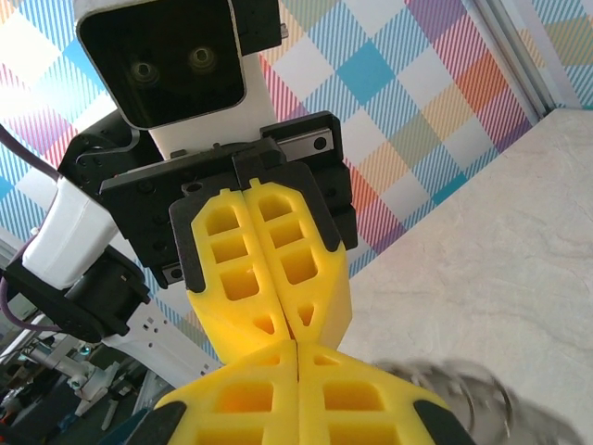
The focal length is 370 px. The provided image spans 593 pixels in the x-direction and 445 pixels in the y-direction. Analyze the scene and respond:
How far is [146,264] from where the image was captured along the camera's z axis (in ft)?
0.529

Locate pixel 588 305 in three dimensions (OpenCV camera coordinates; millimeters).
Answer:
(342, 94, 416)

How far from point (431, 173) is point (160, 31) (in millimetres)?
780

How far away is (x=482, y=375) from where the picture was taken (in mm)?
443

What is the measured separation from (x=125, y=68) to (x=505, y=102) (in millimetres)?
853

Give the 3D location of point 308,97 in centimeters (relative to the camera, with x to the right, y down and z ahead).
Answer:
(3.1, -24.7, 71.3)

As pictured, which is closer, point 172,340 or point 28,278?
point 28,278

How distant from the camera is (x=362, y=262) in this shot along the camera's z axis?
0.855 meters

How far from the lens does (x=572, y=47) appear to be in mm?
610

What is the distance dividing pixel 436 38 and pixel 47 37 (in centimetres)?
71.3

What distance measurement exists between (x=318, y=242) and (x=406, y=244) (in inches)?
26.15

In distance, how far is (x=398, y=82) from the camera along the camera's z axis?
28.47 inches

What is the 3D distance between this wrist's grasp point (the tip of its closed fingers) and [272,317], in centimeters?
1.5

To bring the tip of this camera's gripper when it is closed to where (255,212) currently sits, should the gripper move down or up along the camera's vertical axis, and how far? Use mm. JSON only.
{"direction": "up", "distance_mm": 39}

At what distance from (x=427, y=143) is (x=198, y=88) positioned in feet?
2.426

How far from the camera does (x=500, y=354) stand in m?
0.446

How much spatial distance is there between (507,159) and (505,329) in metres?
0.382

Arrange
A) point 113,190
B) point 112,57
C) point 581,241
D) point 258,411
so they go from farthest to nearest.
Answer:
point 581,241, point 113,190, point 112,57, point 258,411

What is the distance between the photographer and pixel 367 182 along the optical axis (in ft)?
2.585

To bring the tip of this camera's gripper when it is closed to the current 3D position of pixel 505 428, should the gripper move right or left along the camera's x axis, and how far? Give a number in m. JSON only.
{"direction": "right", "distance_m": 0.227}

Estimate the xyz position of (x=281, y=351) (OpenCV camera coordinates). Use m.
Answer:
(-0.003, 0.029, 0.083)

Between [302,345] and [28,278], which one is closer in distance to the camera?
[302,345]

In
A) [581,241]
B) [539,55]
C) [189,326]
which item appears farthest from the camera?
[189,326]

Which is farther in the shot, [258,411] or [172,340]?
[172,340]

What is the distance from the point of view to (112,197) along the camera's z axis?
0.449 ft

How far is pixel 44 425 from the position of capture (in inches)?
134.45

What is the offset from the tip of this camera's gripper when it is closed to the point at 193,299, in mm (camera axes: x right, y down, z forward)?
(-31, -13, 14)
